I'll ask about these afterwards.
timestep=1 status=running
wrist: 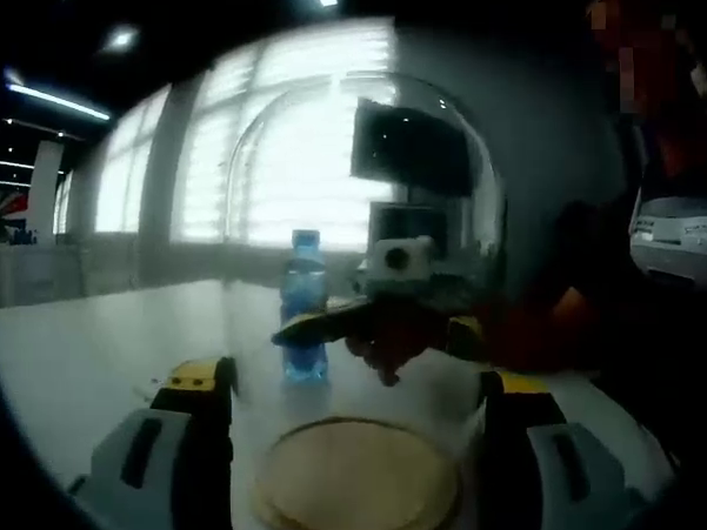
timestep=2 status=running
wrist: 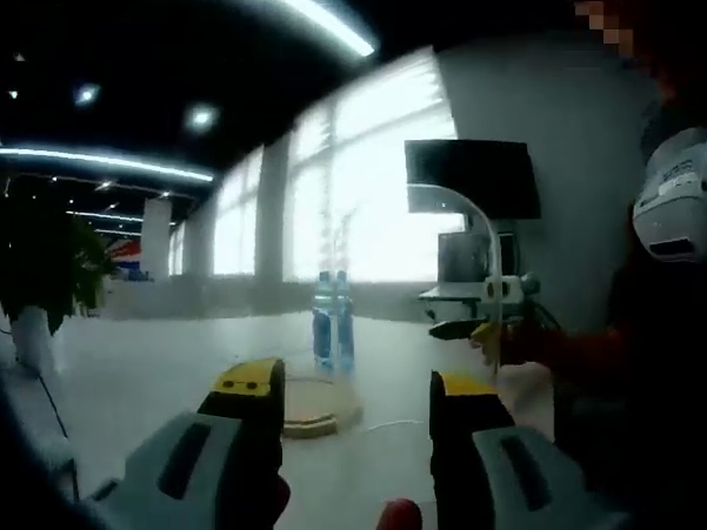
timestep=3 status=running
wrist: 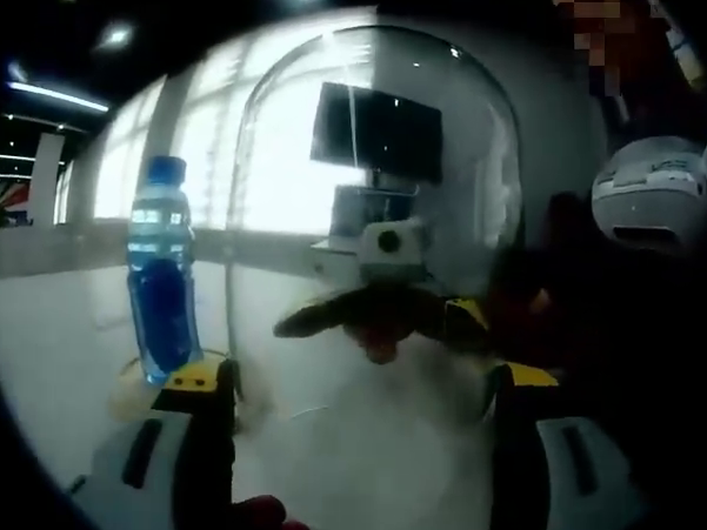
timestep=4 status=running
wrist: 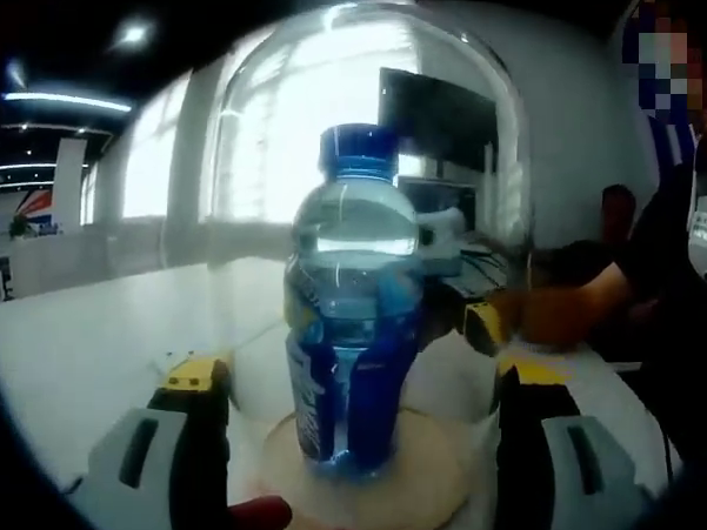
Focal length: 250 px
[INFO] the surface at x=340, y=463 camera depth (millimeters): 107
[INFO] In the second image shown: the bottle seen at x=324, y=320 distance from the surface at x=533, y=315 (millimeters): 399
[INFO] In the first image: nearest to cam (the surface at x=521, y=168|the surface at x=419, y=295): surface at x=419, y=295
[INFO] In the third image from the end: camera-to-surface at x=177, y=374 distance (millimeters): 392
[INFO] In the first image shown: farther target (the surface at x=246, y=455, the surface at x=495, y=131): surface at x=495, y=131
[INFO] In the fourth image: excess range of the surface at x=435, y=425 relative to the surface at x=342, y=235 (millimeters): 93
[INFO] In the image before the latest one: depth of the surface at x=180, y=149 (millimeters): 1601
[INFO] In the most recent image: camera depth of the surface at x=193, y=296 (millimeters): 498
